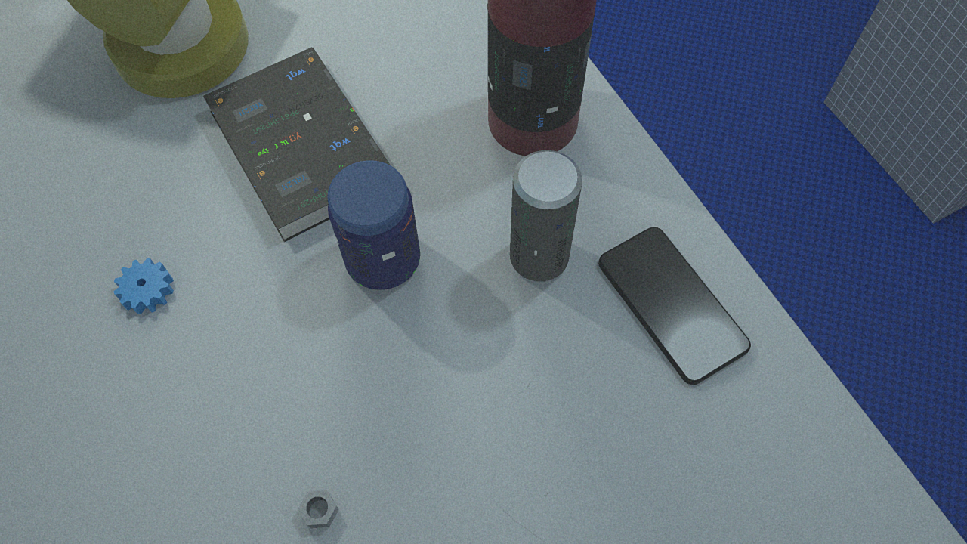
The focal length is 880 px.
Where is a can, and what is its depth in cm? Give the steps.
Location: (543, 214)
Edges: (511, 213), (575, 218)
Apparent size = √((575 - 511)² + (218 - 213)²) = 64 px
True size ≈ 5.0 cm
Distance from the camera = focal length × true size / apparent size = 880 × 5.0 / 64 = 68.8 cm
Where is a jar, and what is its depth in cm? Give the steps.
Location: (374, 224)
Edges: (333, 233), (414, 217)
Apparent size = √((414 - 333)² + (233 - 217)²) = 83 px
True size ≈ 6.5 cm
Distance from the camera = focal length × true size / apparent size = 880 × 6.5 / 83 = 68.9 cm
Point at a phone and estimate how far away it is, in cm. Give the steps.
Location: (674, 305)
Edges: (627, 240), (722, 368)
Apparent size = √((722 - 627)² + (368 - 240)²) = 159 px
True size ≈ 13.9 cm
Distance from the camera = focal length × true size / apparent size = 880 × 13.9 / 159 = 76.9 cm
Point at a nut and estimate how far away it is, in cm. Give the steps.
Location: (310, 501)
Edges: (308, 492), (328, 526)
Apparent size = √((328 - 308)² + (526 - 492)²) = 39 px
True size ≈ 3.1 cm
Distance from the camera = focal length × true size / apparent size = 880 × 3.1 / 39 = 69.9 cm
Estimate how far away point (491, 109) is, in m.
0.816
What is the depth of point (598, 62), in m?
2.032
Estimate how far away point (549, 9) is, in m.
0.660
